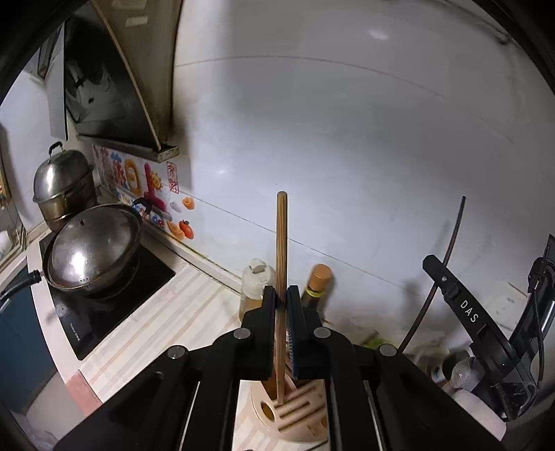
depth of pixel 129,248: 40.2 cm
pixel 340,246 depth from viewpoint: 32.4 cm
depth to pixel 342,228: 30.6 cm
